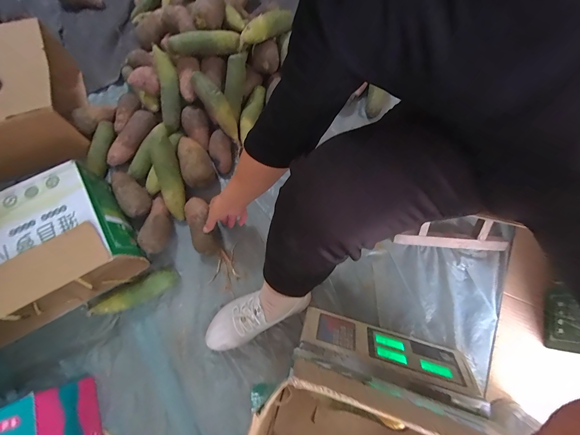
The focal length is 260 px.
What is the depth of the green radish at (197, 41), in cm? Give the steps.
Endpoints: (163, 44), (239, 42)
Actual size ≈ 20.1 cm
Apparent size = √((239 − 163)² + (44 − 42)²) = 76 px
Depth = focal length × actual size / apparent size = 260 × 20.1 / 76 = 68.8 cm
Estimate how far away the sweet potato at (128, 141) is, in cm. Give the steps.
Endpoints: (150, 111), (110, 166)
Actual size ≈ 18.8 cm
Apparent size = √((150 − 110)² + (166 − 111)²) = 68 px
Depth = focal length × actual size / apparent size = 260 × 18.8 / 68 = 71.9 cm
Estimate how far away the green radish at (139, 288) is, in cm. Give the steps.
Endpoints: (91, 313), (177, 272)
Actual size ≈ 21.4 cm
Apparent size = √((177 − 91)² + (313 − 272)²) = 95 px
Depth = focal length × actual size / apparent size = 260 × 21.4 / 95 = 58.6 cm
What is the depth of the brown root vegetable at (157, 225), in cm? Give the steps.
Endpoints: (163, 199), (141, 248)
Actual size ≈ 13.1 cm
Apparent size = √((163 − 141)² + (248 − 199)²) = 54 px
Depth = focal length × actual size / apparent size = 260 × 13.1 / 54 = 63.1 cm
